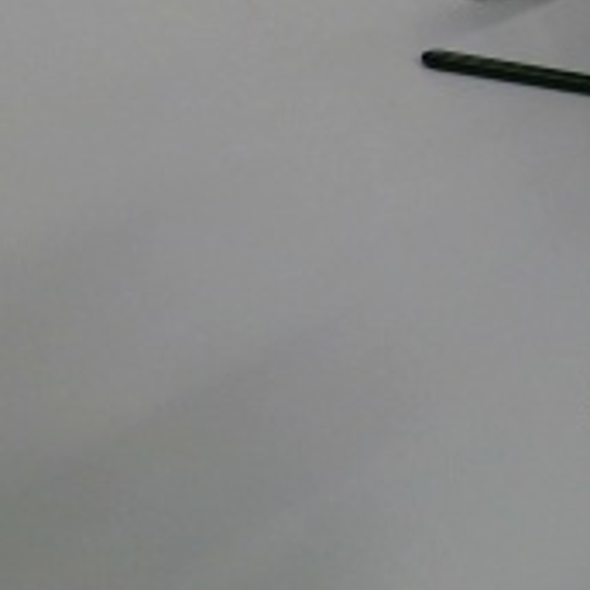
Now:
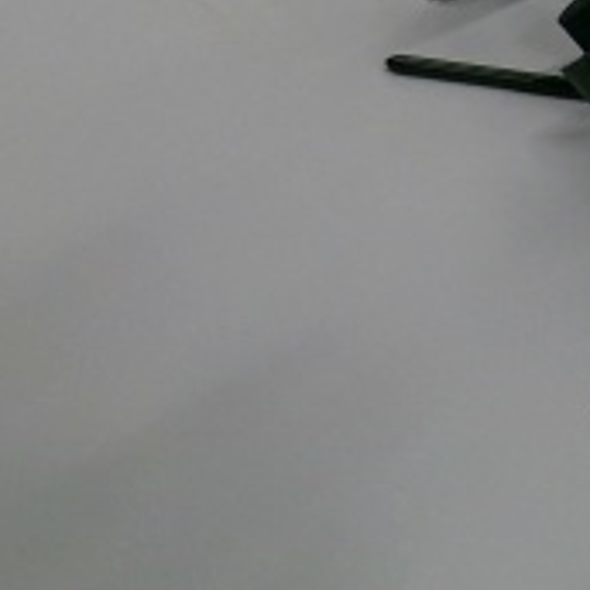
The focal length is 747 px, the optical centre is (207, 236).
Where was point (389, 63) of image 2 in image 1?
[424, 59]
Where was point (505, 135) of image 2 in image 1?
[539, 133]
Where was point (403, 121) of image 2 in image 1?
[436, 116]
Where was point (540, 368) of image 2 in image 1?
[572, 364]
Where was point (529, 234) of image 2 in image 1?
[562, 232]
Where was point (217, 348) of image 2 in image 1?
[253, 334]
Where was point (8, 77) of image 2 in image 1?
[45, 61]
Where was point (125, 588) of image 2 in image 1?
[163, 564]
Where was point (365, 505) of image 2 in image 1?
[399, 492]
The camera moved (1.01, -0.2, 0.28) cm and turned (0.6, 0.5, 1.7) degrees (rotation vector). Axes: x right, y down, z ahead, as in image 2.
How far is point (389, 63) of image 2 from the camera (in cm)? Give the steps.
In image 1: (424, 59)
Lens distortion: small
With the camera's turn undone = (424, 59) rotated by (-0.6, -0.5, -1.7) degrees = (411, 61)
Shift in x = 411 - 389 = 22 px
Pixels from centre = 411 - 207 = 204 px
Depth = (focal length * move right - pixels from centre * move ahead) / shift = (747 * 1.01 - 204 * 0.28) / 22 = (754.47 - 57.12) / 22 = 697.35 / 22 = 31.7 cm
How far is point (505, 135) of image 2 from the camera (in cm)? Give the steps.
In image 1: (539, 133)
Lens distortion: small
With the camera's turn undone = (539, 133) rotated by (-0.6, -0.5, -1.7) degrees = (528, 132)
Shift in x = 528 - 505 = 23 px
Pixels from centre = 528 - 207 = 321 px
Depth = (focal length * move right - pixels from centre * move ahead) / shift = (747 * 1.01 - 321 * 0.28) / 23 = (754.47 - 89.88) / 23 = 664.59 / 23 = 28.9 cm
